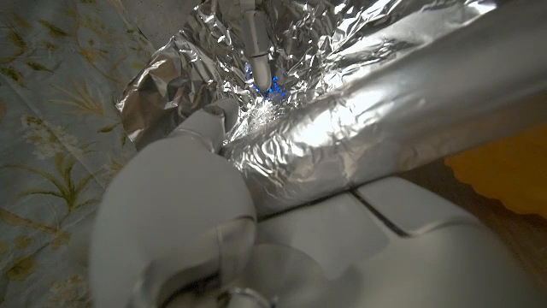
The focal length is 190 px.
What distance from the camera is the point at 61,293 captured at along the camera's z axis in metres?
0.328

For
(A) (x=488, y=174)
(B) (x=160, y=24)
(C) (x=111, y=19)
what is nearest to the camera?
(A) (x=488, y=174)

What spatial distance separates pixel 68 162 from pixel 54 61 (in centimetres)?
23.3

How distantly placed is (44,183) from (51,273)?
0.146 m

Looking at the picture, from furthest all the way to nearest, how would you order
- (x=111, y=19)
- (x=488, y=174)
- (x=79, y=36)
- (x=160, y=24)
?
(x=160, y=24)
(x=111, y=19)
(x=79, y=36)
(x=488, y=174)

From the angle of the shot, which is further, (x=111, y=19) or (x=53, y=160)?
(x=111, y=19)

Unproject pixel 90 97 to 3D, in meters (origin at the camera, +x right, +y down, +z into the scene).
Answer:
(-0.446, -0.140, 0.473)

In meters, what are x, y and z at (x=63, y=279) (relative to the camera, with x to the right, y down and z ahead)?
(-0.362, 0.195, 0.335)

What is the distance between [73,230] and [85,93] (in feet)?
0.991

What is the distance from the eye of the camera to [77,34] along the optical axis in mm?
511

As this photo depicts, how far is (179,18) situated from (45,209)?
75.3 centimetres

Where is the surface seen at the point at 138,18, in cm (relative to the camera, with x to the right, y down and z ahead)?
(-57.2, -56.4, 83.3)

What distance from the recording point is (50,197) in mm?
351

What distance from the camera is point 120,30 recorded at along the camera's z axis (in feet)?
2.091

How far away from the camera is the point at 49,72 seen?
0.420m

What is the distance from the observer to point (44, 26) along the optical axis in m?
0.450

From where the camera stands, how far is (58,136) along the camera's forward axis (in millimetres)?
391

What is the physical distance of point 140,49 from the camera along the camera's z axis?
67.2 cm

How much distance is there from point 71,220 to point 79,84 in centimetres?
30.5

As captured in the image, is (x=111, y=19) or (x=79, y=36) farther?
(x=111, y=19)

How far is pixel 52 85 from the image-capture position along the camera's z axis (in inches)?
16.37

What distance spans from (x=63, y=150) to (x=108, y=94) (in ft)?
0.631

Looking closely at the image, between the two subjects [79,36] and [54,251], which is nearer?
[54,251]
